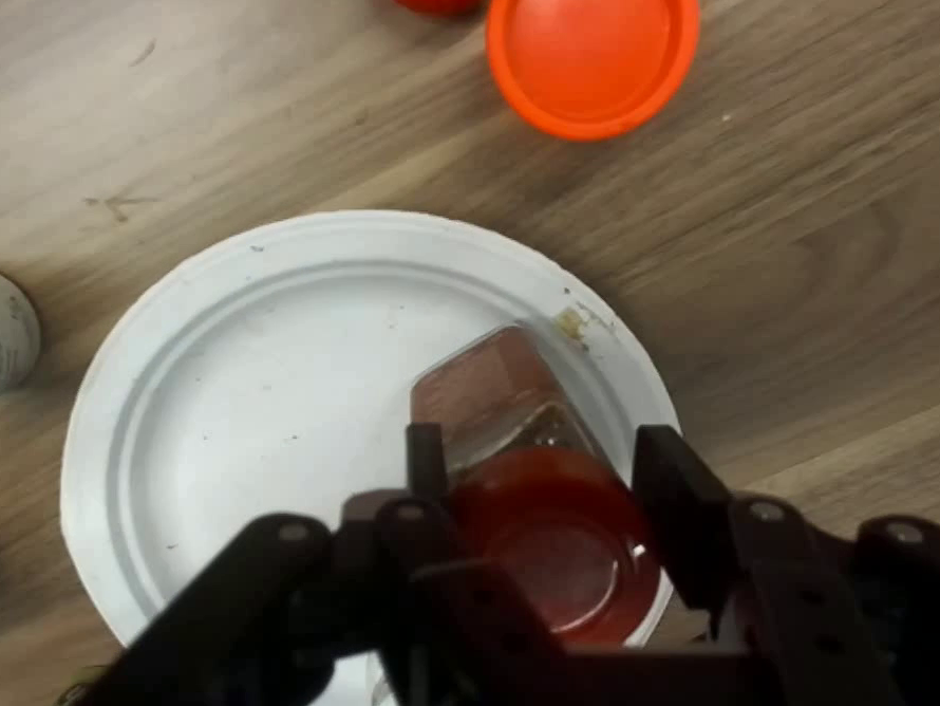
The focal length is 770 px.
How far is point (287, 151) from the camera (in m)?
0.25
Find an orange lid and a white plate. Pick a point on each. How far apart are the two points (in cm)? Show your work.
Orange lid: pixel (593, 41), depth ≈ 19.1 cm
White plate: pixel (241, 416), depth ≈ 27.9 cm
Offset in the image plane ≈ 14.4 cm
Depth offset = 27.9 - 19.1 = 8.8 cm
Distance = √(offset in the image plane² + depth offset²) = √(14.4² + 8.8²) = 16.9 cm
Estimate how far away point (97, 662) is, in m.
0.32
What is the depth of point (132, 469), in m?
0.28
